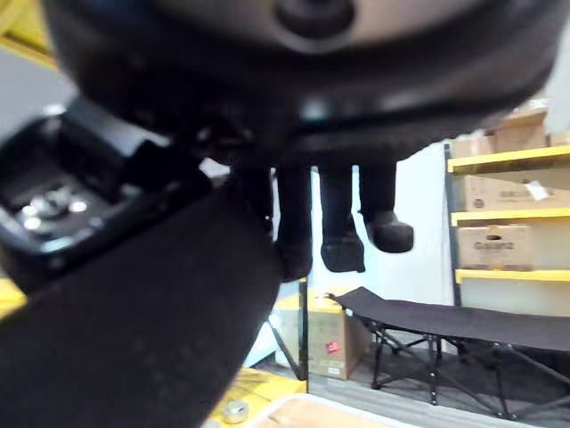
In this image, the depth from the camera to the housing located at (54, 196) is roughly 2.0 in.
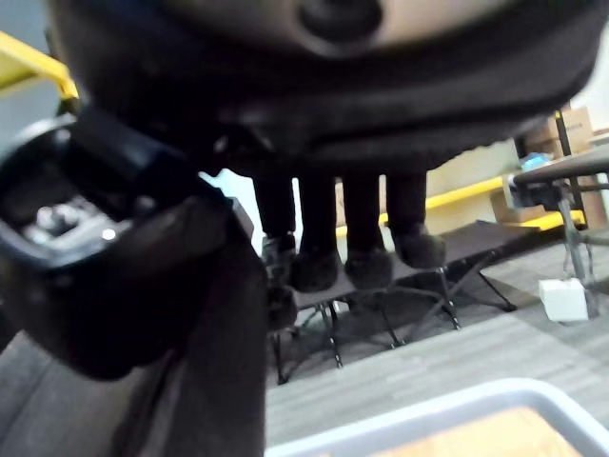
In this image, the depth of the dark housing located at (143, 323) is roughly 2.0 in.
